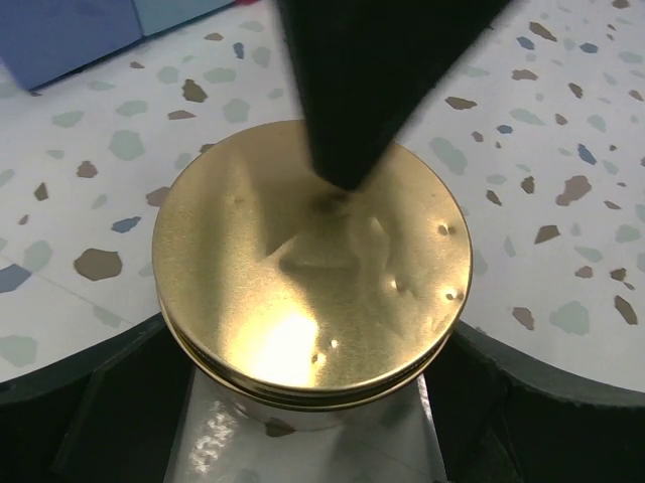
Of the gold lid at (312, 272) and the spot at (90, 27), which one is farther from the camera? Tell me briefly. The spot at (90, 27) lies farther out.
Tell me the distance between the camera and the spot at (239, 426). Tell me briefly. Roughly 13.4cm.
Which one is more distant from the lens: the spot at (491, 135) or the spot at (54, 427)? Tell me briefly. My answer is the spot at (491, 135).
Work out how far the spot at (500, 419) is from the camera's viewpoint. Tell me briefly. The camera is 8.0cm from the spot at (500, 419).
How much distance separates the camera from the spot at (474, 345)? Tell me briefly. About 9.8cm.
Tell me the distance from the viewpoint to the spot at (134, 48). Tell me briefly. About 22.9cm from the camera.
